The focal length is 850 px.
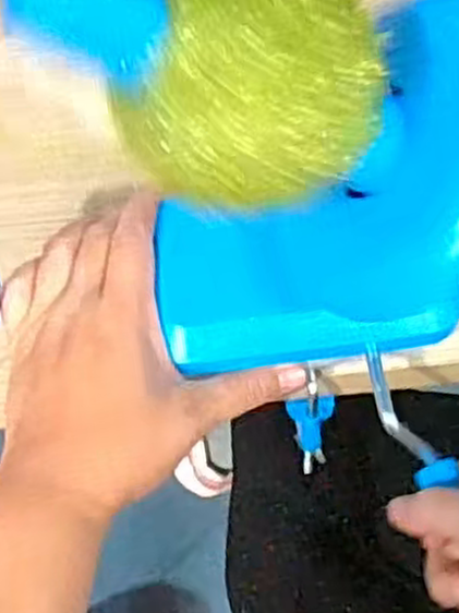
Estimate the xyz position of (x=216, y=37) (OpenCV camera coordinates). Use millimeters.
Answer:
(-4, -86, 270)

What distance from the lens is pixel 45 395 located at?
0.373 meters

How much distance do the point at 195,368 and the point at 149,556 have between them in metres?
0.824

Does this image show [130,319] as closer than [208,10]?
No

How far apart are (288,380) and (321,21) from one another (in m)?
0.183

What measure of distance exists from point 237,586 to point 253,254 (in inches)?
16.87

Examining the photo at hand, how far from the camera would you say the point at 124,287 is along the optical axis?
0.387 m

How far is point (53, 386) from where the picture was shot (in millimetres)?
372

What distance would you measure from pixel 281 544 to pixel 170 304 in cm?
33.9

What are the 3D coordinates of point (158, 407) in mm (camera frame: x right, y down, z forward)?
(-30, 43, 373)

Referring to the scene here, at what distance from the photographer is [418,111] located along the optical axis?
13.12 inches

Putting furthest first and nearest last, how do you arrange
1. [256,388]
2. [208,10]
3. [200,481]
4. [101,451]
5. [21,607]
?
[200,481] > [256,388] > [101,451] > [21,607] > [208,10]

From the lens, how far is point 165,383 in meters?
0.378

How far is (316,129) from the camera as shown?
0.293 metres

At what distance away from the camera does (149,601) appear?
41.41 inches

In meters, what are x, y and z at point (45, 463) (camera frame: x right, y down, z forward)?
(-0.075, 0.063, 0.354)

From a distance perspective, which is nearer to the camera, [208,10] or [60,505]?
[208,10]

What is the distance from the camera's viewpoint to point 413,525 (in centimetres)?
40.2

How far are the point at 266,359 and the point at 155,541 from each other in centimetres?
82.0

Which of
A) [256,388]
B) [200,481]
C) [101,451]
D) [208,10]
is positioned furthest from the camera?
[200,481]

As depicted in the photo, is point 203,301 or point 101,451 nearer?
point 101,451

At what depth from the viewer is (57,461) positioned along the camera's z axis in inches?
13.96

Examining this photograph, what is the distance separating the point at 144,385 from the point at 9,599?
9.9 centimetres
